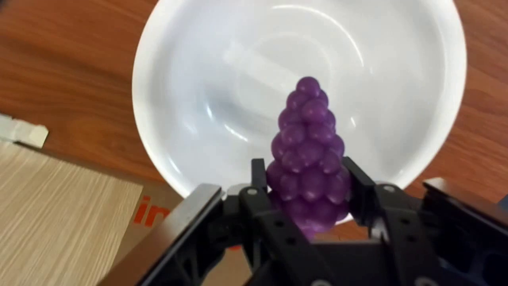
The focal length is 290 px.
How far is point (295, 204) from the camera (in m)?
0.137
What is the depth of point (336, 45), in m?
0.231
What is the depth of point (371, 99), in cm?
23.8
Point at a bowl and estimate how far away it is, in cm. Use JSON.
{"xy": [228, 51], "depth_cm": 23.2}
